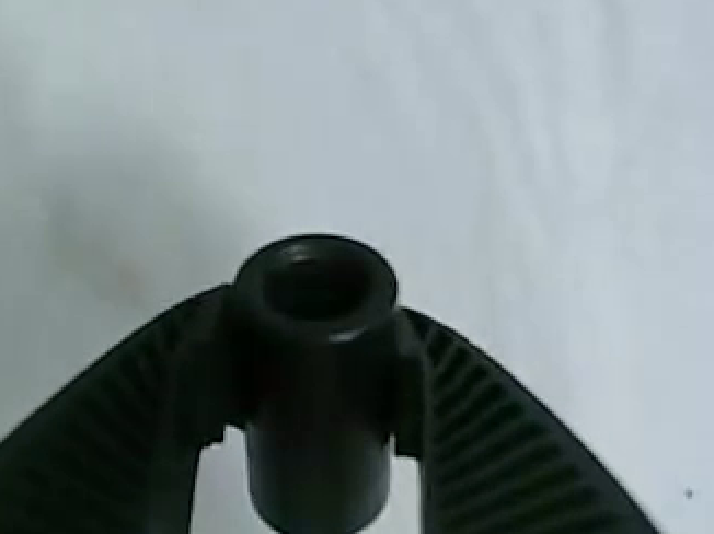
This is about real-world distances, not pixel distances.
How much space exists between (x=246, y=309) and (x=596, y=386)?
77 millimetres

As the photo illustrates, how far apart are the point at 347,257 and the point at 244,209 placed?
4.7cm

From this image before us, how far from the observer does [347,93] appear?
0.17 meters

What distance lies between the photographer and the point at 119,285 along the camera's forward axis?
0.541 feet

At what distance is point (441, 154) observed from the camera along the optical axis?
16.7 centimetres

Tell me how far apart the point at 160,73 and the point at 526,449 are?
9.5 centimetres

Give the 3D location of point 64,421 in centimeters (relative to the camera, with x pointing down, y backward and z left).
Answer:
(1.6, -10.3, 3.0)

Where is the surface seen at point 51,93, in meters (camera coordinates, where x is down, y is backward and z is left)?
(-0.029, -0.163, 0.051)

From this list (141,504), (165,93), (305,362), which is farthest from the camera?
(165,93)

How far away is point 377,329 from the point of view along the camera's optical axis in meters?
0.11

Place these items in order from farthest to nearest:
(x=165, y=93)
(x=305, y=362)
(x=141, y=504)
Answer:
(x=165, y=93)
(x=305, y=362)
(x=141, y=504)

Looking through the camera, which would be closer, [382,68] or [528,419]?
[528,419]

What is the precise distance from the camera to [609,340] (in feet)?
0.56

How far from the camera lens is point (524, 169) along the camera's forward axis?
16.8 cm

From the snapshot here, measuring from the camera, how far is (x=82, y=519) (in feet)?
0.29

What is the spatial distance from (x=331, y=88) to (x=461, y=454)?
8.3 cm

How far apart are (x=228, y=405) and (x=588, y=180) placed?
0.08 metres

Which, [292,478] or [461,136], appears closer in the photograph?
[292,478]

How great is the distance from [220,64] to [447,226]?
4.7 cm

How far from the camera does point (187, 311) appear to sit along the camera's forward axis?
0.12m

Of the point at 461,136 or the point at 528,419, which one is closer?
the point at 528,419

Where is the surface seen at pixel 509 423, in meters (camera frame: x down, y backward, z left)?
(0.016, -0.105, -0.016)

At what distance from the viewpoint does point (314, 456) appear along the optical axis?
0.406 ft
